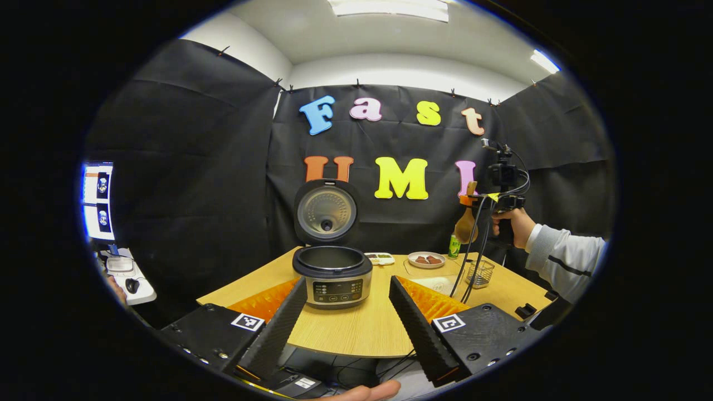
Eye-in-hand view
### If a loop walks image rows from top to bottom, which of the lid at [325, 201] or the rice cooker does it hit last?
The rice cooker

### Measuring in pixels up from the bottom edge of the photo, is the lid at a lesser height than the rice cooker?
No

